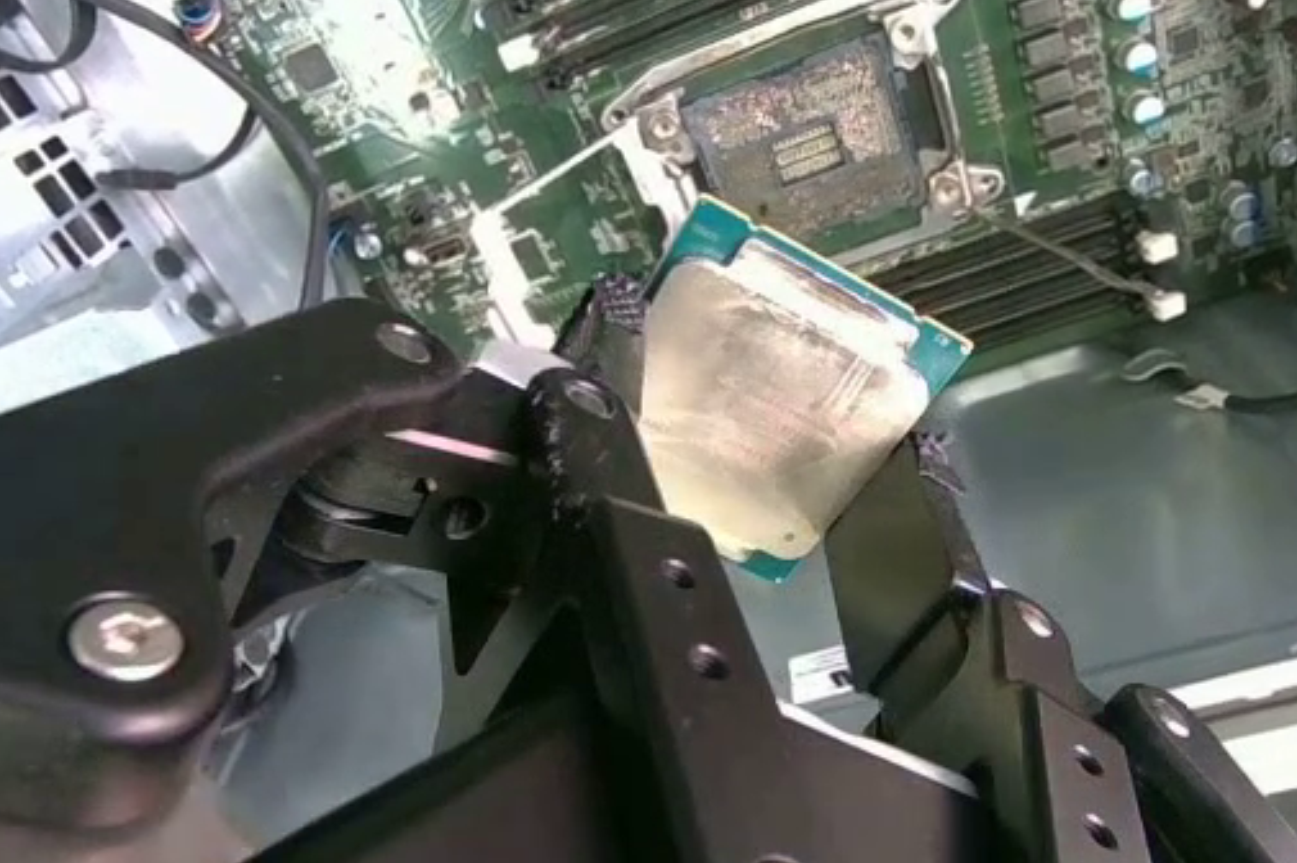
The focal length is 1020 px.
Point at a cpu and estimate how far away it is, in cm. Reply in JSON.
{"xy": [784, 412], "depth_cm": 14.7}
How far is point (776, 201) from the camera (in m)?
0.299
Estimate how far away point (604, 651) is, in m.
0.080
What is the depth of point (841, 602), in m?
0.146
